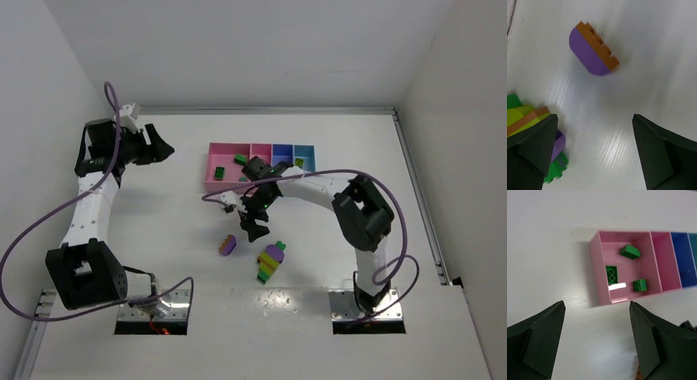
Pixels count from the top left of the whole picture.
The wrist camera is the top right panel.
the half-round purple-and-orange brick near (592, 49) length estimate: 62 mm.
width of the half-round purple-and-orange brick near (592, 49): 34 mm.
lens-to-half-round purple-and-orange brick near (592, 49) distance: 166 mm.
